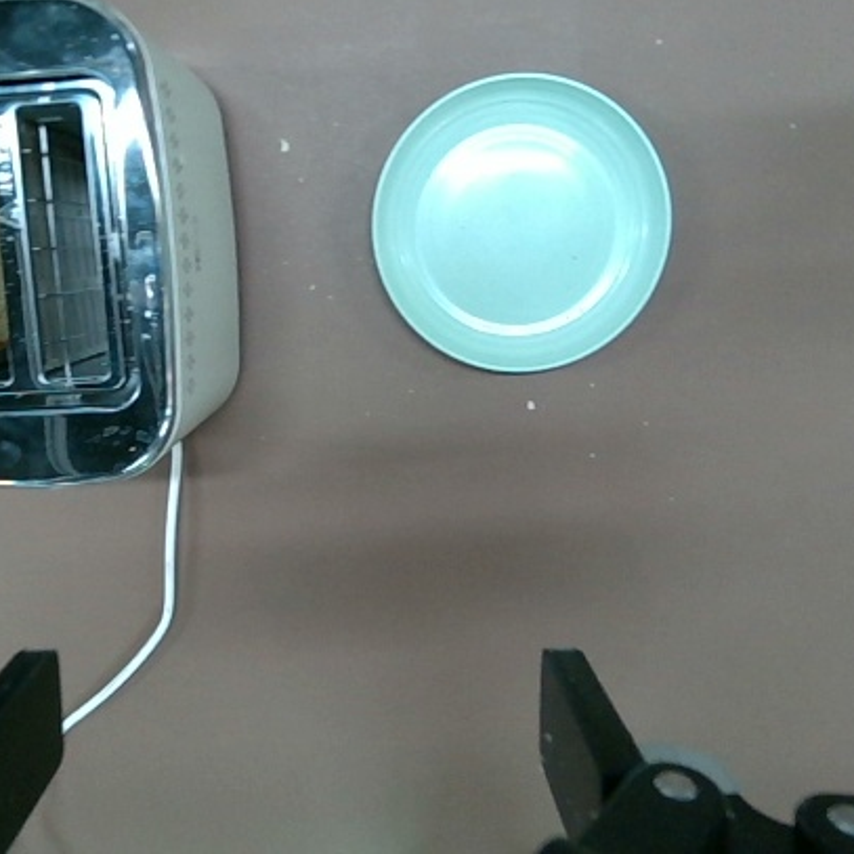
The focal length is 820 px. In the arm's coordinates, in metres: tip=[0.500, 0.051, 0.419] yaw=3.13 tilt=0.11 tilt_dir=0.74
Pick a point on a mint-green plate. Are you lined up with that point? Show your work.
Mint-green plate: at (523, 194)
Where the gripper would land: (389, 348)
Gap right in the image ≈ 0.093 m
Gap up in the image ≈ 0.108 m
Image right, in the arm's axes = (cos(yaw), sin(yaw)) = (cos(3.13), sin(3.13)) = (-1.000, 0.012)
Image up, in the arm's axes = (-sin(yaw), cos(yaw)) = (-0.012, -1.000)
Move = gap right × image right + gap up × image up = 0.093 × (-1.000, 0.012) + 0.108 × (-0.012, -1.000) = (-0.094, -0.107) m
Goal = tip + move = (0.500, 0.051) + (-0.094, -0.107) = (0.406, -0.056) m
Length of the move = √((-0.094)² + (-0.107)²) = 0.142 m
Lined up (within 0.02 m)? 0.142 ≥ 0.02, so no
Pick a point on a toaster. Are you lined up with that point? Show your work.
Toaster: at (99, 131)
Where the gripper would land: (389, 348)
Gap right in the image ≈ -0.133 m
Gap up in the image ≈ 0.135 m
Image right, in the arm's axes = (cos(yaw), sin(yaw)) = (cos(3.13), sin(3.13)) = (-1.000, 0.012)
Image up, in the arm's axes = (-sin(yaw), cos(yaw)) = (-0.012, -1.000)
Move = gap right × image right + gap up × image up = -0.133 × (-1.000, 0.012) + 0.135 × (-0.012, -1.000) = (0.131, -0.137) m
Goal = tip + move = (0.500, 0.051) + (0.131, -0.137) = (0.631, -0.086) m
Length of the move = √(0.131² + (-0.137)²) = 0.190 m
Lined up (within 0.02 m)? 0.190 ≥ 0.02, so no
